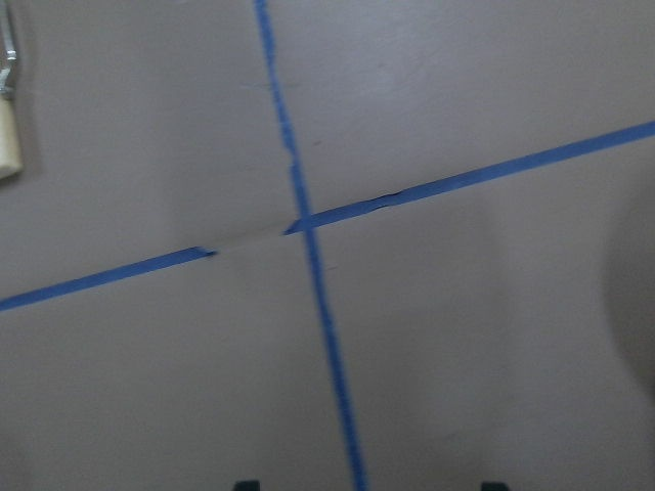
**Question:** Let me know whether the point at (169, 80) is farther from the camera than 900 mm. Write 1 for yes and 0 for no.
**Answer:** 0

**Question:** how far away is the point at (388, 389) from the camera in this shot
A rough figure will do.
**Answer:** 335 mm.

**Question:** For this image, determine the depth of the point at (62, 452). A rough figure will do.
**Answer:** 365 mm, roughly.

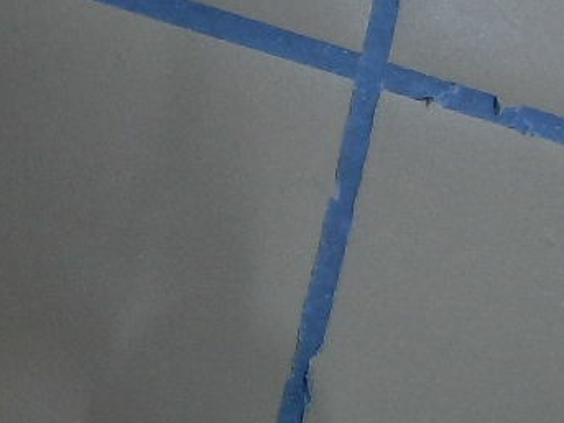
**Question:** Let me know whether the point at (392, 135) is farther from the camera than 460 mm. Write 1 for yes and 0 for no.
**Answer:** 0

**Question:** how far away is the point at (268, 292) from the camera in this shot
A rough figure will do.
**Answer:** 254 mm.

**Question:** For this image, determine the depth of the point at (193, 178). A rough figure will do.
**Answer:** 254 mm, roughly.

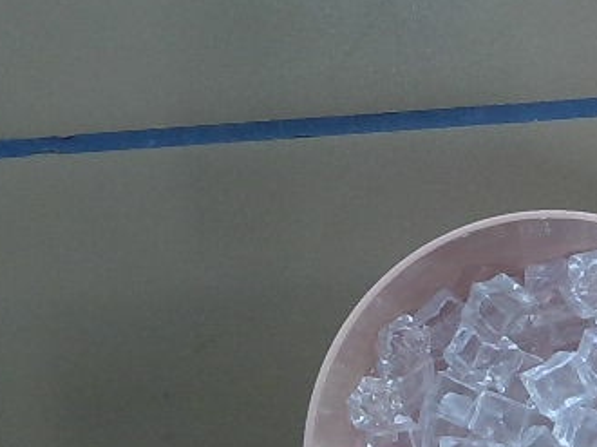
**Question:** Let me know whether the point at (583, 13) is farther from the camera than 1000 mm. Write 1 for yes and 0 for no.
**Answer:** 0

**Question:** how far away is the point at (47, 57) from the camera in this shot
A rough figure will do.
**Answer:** 469 mm.

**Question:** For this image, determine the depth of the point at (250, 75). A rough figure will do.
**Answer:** 453 mm, roughly.

